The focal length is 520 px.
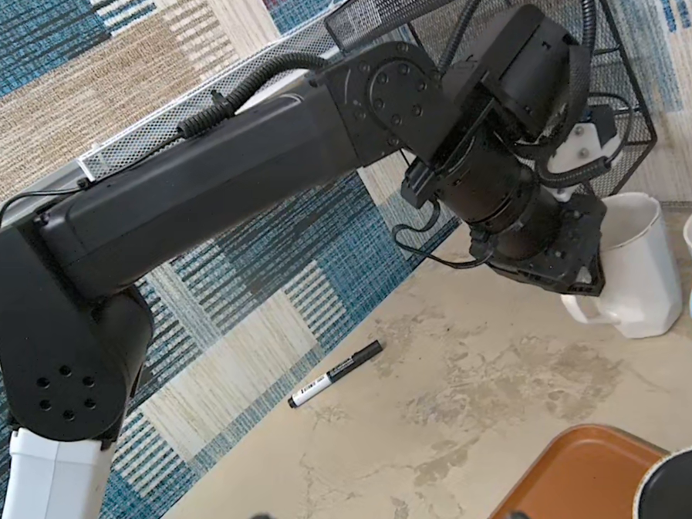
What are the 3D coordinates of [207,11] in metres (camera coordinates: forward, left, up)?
(0.752, 0.192, 0.330)

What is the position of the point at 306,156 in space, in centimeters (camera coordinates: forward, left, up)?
(30.4, 2.1, 5.6)

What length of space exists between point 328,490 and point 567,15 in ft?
1.877

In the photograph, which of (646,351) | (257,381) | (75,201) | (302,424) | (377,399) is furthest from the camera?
(257,381)

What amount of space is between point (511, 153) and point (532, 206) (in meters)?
0.039

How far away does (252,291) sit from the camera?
2.686ft

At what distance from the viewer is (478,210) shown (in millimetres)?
354

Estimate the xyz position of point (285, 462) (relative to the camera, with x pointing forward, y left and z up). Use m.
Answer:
(0.644, 0.070, -0.230)

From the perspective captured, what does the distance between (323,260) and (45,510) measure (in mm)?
552

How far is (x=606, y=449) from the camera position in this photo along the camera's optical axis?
405 millimetres

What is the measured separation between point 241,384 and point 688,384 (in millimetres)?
610

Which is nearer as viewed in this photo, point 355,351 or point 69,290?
point 69,290

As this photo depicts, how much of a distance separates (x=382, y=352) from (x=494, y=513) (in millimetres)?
319

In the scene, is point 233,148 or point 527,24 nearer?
point 233,148

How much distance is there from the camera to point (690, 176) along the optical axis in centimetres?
58.9

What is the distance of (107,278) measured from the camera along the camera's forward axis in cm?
32.3

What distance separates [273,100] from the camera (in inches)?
12.01

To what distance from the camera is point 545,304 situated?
0.597m

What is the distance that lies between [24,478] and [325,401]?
1.294ft

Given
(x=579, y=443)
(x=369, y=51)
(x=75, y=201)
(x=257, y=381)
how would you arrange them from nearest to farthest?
(x=369, y=51) → (x=75, y=201) → (x=579, y=443) → (x=257, y=381)

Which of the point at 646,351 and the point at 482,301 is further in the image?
the point at 482,301

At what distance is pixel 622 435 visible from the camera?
396 mm

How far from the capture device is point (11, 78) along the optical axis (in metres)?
0.663
